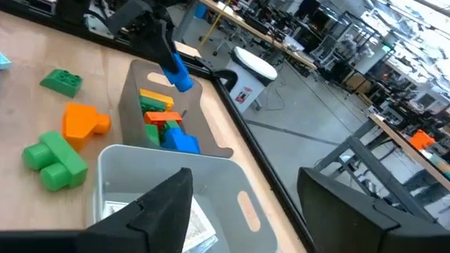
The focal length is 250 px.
Required end-effector translation to the brick at column 176, row 73 (centimetres)?
=> Left by 7.9 centimeters / up by 0.7 centimeters / forward by 30.8 centimeters.
